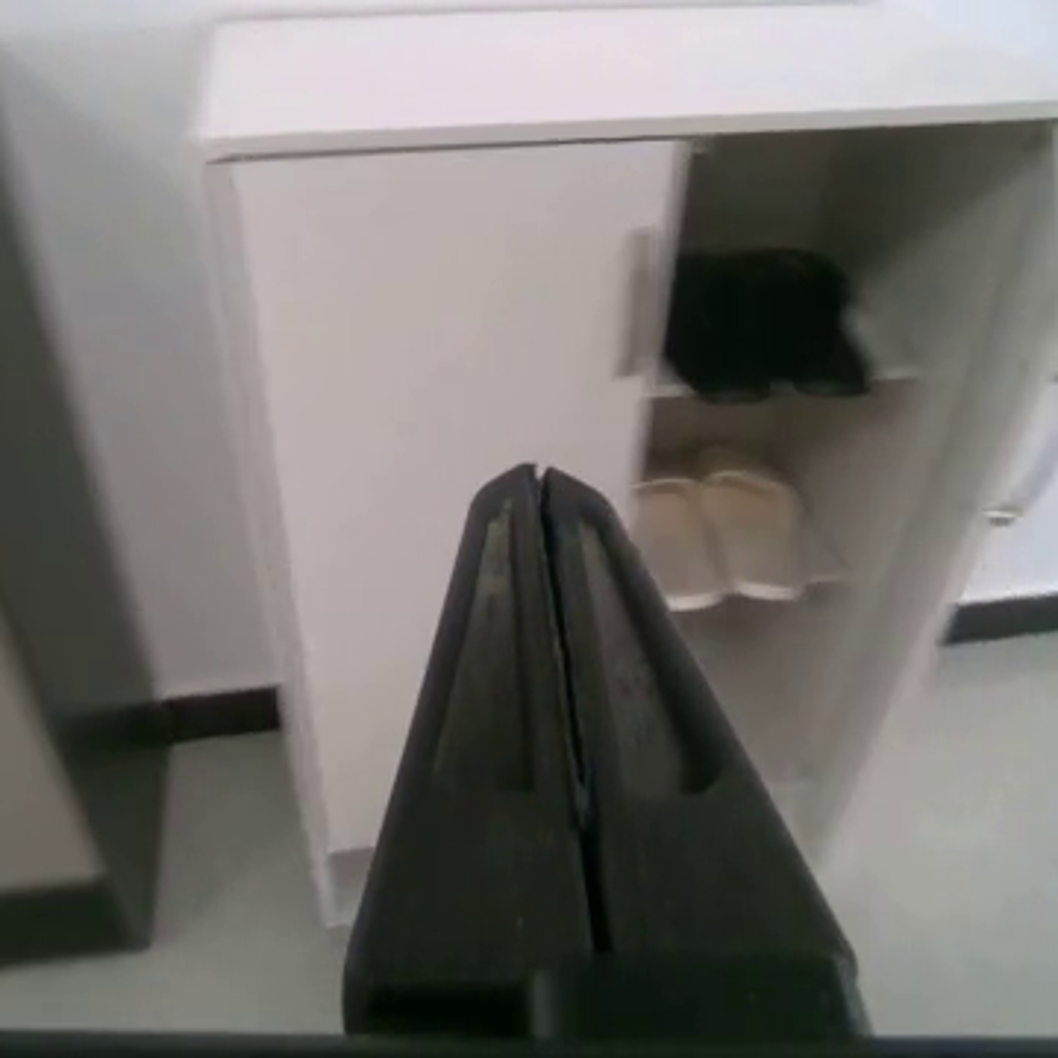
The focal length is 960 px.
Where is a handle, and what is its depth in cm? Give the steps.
Position in the image: (645, 295)
Endpoints: (639, 375), (646, 229)
Size in the image = sqrt((646 - 639)^2 + (375 - 229)^2) = 146 px
Actual size ≈ 8.5 cm
Distance = focal length * actual size / size in the image = 960 * 8.5 / 146 = 55.9 cm
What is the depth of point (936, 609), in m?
0.706
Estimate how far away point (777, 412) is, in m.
0.897
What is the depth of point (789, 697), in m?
0.919
